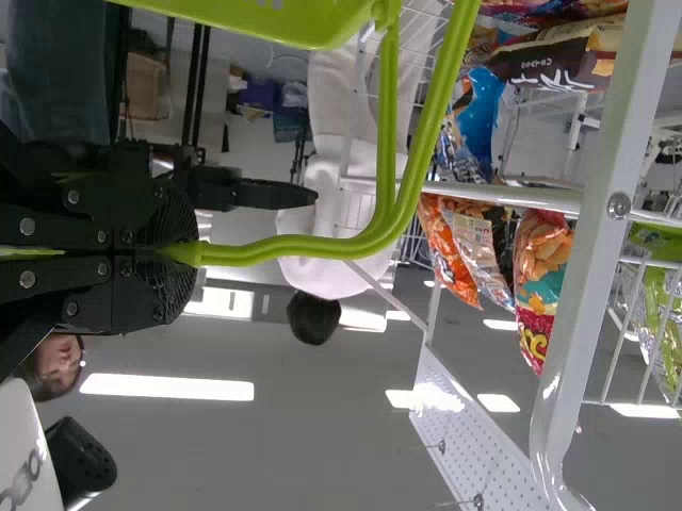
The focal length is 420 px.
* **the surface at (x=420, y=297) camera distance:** 213 inches
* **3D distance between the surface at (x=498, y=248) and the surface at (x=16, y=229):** 22 inches
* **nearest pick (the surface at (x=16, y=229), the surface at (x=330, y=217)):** The surface at (x=16, y=229)
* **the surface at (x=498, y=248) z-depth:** 23 inches
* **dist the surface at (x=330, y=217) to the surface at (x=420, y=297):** 176 inches
